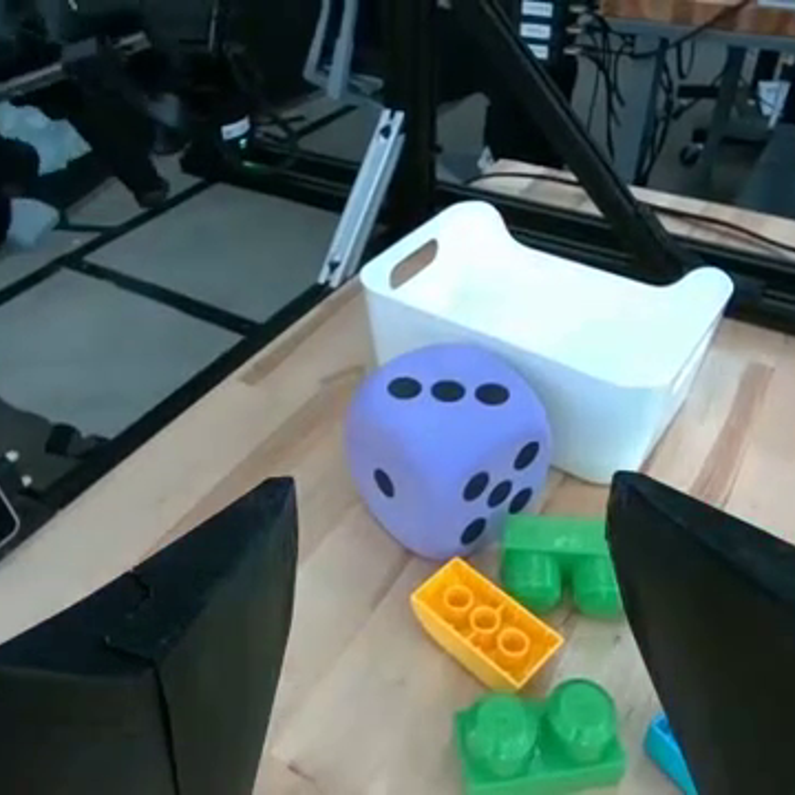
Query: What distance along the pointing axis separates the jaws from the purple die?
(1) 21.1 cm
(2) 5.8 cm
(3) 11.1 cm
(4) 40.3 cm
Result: (1) 21.1 cm
